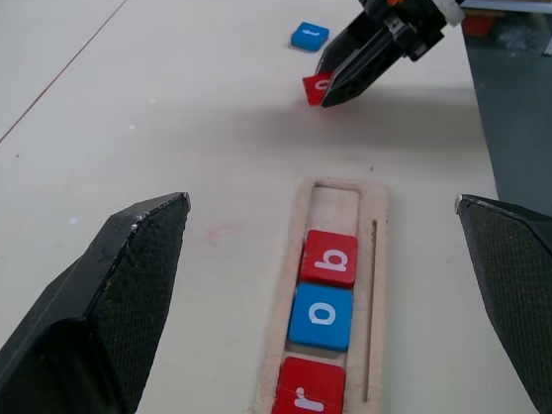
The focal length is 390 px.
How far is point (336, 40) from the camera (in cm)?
30.5
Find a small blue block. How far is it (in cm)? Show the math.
Pixel: (322, 309)
Edge pixels: (317, 346), (326, 287)
Size in pixels = √((326 - 317)² + (346 - 287)²) = 60 px
Physical size ≈ 3.1 cm
Distance from the camera = focal length × physical size / size in pixels = 390 × 3.1 / 60 = 20.1 cm
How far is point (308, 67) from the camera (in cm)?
35.5
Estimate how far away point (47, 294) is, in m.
0.06
